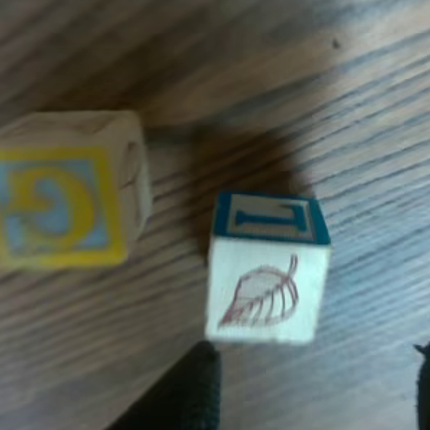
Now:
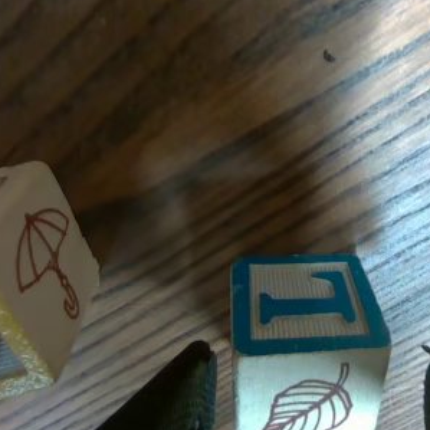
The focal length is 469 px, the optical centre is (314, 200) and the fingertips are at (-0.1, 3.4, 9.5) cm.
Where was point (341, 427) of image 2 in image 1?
[289, 317]
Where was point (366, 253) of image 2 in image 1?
[343, 205]
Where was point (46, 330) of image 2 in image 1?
[122, 225]
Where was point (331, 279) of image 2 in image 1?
[293, 209]
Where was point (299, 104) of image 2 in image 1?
[309, 75]
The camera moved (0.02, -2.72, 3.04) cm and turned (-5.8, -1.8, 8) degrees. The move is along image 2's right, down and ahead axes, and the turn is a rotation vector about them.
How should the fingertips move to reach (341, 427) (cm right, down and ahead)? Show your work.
Match in image 1: (289, 317)
Lens distortion: small
Corrected for the turn = (289, 317) rotated by (5.8, 1.8, -8) degrees = (317, 269)
Disparity in y = 269 - 427 = -158 px
Pixels from centre = 269 - 200 = 69 px
Depth = (focal length * move down - pixels from centre * move ahead) / disparity = (469 * (-2.72) - 69 * 3.04) / (-158) = (-1275.68 - 209.76) / (-158) = -1485.44 / (-158) = 9.4 cm
Right of the camera = (x - centre x) * depth / focal length = (341 - 314) * 9.4 / 469 = 0.5 cm
Down from the camera = (y - centre y) * depth / focal length = (427 - 200) * 9.4 / 469 = 4.5 cm
Offset = (right, down, depth) - fingertips = (0.5, 4.5, 9.4) - (-0.1, 3.4, 9.5) = (0.6, 1.1, -0.1) cm
Between the fingers? maybe
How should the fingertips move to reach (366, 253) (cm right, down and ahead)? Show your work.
Match in image 1: (343, 205)
Lens distortion: small
Corrected for the turn = (343, 205) rotated by (5.8, 1.8, -8) degrees = (355, 152)
Disparity in y = 152 - 253 = -101 px
Pixels from centre = 152 - 200 = -48 px
Depth = (focal length * move down - pixels from centre * move ahead) / disparity = (469 * (-2.72) - (-48) * 3.04) / (-101) = (-1275.68 - (-145.92)) / (-101) = -1129.76 / (-101) = 11.2 cm
Right of the camera = (x - centre x) * depth / focal length = (366 - 314) * 11.2 / 469 = 1.2 cm
Down from the camera = (y - centre y) * depth / focal length = (253 - 200) * 11.2 / 469 = 1.3 cm
Offset = (right, down, depth) - fingertips = (1.2, 1.3, 11.2) - (-0.1, 3.4, 9.5) = (1.3, -2.1, 1.7) cm
Between the fingers? no
